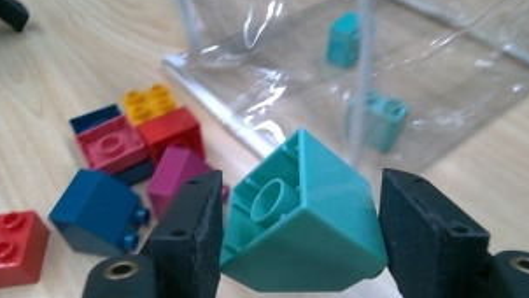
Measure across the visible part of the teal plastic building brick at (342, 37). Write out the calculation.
Real size: about 3.8 cm
Edges: (342, 16), (342, 67)
Apparent size = 67 - 16 = 51 px
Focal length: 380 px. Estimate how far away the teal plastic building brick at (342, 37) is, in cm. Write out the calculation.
Depth = focal length * real size / apparent size = 380 * 3.8 / 51 = 28.3 cm
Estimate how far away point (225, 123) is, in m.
0.258
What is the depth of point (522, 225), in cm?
21.2
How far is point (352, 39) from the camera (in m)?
0.290
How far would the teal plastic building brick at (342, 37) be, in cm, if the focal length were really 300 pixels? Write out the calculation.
Depth = focal length * real size / apparent size = 300 * 3.8 / 51 = 22.4 cm
